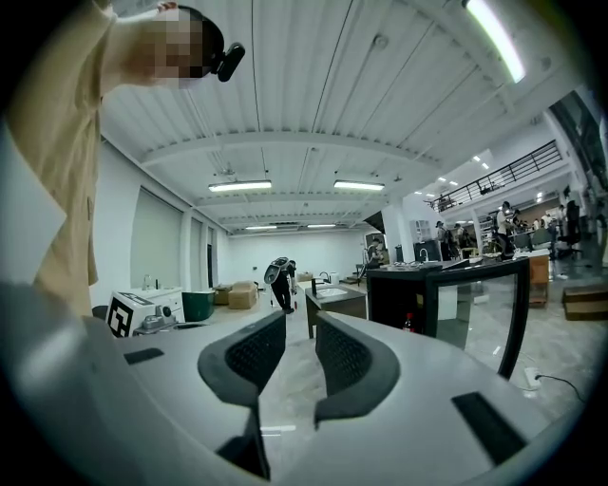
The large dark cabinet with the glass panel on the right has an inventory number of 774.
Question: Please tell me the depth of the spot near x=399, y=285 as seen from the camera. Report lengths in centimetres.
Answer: 72 centimeters

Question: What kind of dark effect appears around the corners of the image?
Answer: Rounded black vignetting

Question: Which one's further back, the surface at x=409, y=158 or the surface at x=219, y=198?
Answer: the surface at x=219, y=198

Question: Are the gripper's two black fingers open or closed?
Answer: Open

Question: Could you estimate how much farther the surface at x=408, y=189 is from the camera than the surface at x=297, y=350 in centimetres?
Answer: 182 centimeters

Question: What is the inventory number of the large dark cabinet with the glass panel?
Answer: 774

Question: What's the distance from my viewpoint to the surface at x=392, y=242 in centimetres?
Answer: 447 centimeters

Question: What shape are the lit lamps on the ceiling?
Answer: The ceiling lamps are long, thin bars.

